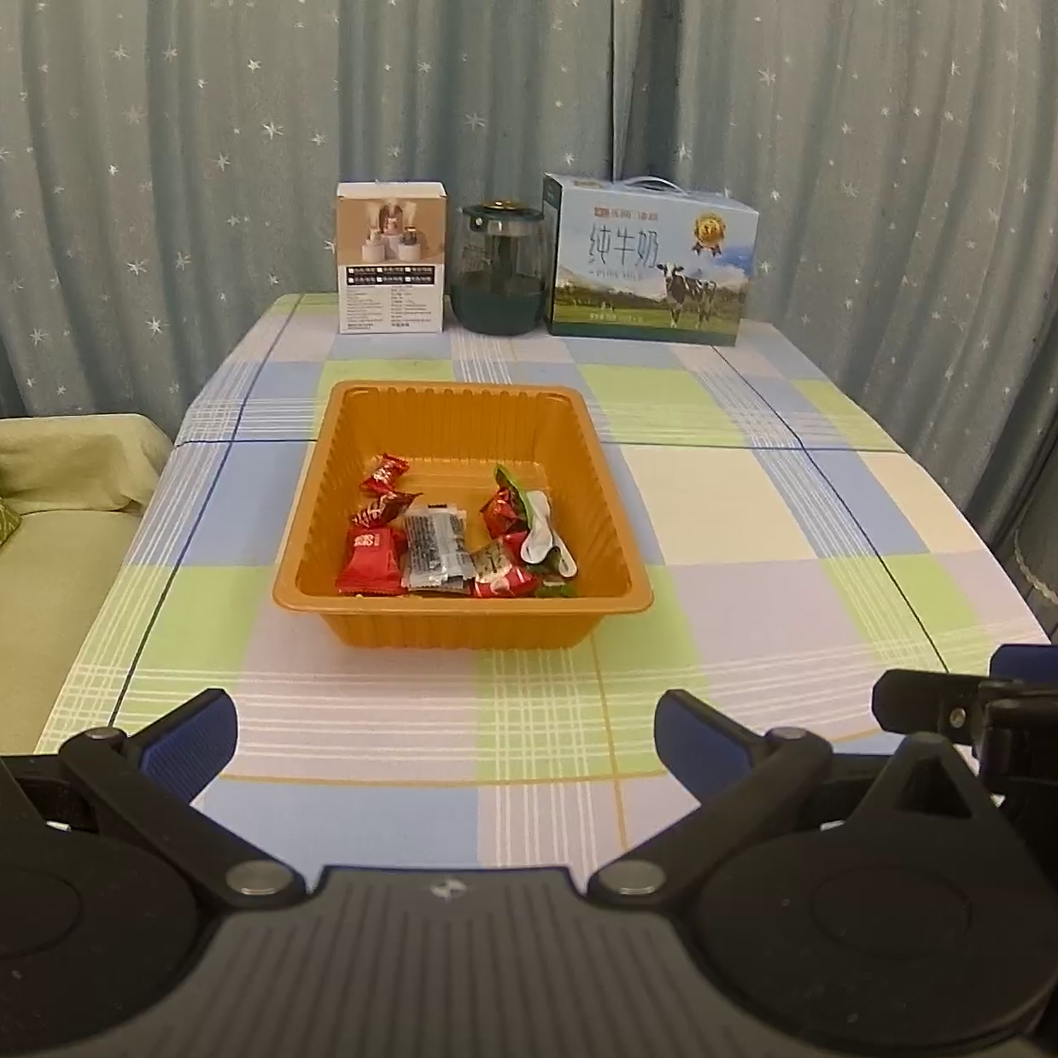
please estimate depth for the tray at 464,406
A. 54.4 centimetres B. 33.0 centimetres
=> A
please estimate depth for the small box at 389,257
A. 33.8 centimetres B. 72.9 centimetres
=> B
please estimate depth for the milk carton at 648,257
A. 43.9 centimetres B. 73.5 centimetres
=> B
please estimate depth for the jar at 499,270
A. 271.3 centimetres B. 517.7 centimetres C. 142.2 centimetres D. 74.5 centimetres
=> D
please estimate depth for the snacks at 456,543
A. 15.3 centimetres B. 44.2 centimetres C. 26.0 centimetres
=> B
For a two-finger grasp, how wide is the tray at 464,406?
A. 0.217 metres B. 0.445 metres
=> A
